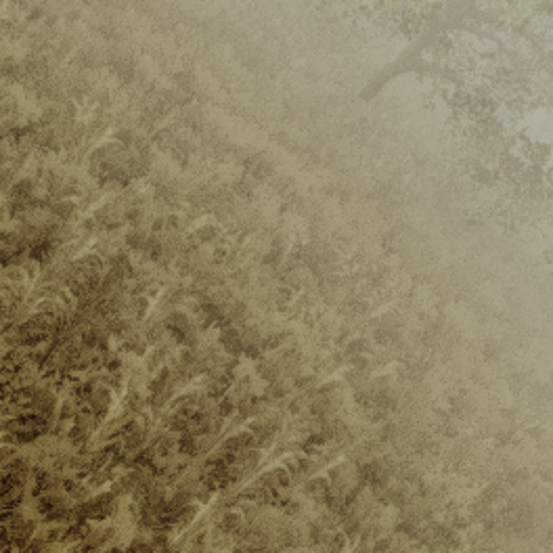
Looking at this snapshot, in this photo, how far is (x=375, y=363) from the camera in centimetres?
661

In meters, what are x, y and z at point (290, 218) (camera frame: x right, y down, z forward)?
(0.23, -0.64, 7.89)

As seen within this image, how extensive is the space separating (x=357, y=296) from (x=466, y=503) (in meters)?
2.80

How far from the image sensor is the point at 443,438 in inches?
269

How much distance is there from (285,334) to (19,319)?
8.81 ft

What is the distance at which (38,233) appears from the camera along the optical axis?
18.8 feet

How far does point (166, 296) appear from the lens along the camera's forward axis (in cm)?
534

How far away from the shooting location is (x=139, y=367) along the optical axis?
4.77m

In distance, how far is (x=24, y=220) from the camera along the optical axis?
228 inches

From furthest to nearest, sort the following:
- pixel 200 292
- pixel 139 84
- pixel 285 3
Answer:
1. pixel 285 3
2. pixel 139 84
3. pixel 200 292

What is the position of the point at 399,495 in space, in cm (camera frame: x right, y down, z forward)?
(118, 208, 612)

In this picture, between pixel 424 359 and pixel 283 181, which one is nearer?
pixel 424 359

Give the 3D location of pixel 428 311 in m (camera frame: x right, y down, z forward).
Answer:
(2.07, 0.47, 8.73)

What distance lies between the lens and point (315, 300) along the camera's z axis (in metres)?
6.50

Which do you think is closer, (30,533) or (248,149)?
(30,533)

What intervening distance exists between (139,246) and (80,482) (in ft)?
8.22

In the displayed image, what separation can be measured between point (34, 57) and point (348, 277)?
12.1 ft

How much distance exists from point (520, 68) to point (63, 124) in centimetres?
994

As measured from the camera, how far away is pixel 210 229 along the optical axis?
22.1ft

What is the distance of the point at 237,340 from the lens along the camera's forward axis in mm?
6572

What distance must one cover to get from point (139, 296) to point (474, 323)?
5470 millimetres

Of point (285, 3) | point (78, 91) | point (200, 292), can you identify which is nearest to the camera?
point (200, 292)

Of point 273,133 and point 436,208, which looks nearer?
point 273,133
